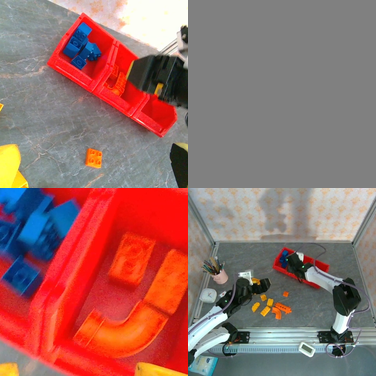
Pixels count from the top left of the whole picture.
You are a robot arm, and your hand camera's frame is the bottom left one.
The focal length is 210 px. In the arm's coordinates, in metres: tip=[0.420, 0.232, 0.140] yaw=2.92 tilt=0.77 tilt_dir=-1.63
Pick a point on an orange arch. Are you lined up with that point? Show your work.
Orange arch: pixel (126, 328)
Spot straight below the gripper: (91, 367)
Error right in the image ≈ 0.032 m
Error up in the image ≈ 0.034 m
Image right, in the arm's axes = (cos(yaw), sin(yaw)) = (cos(2.92), sin(2.92)) = (-0.976, 0.220)
Image up, in the arm's axes = (-sin(yaw), cos(yaw)) = (-0.220, -0.976)
Move = error right · image right + error up · image up = 0.032 · (-0.976, 0.220) + 0.034 · (-0.220, -0.976) = (-0.039, -0.026) m
New position = tip + move = (0.420, 0.232) + (-0.039, -0.026) = (0.381, 0.206) m
Distance to move = √((-0.039)² + (-0.026)²) = 0.047 m
Lined up (within 0.02 m)? 0.047 ≥ 0.02, so no
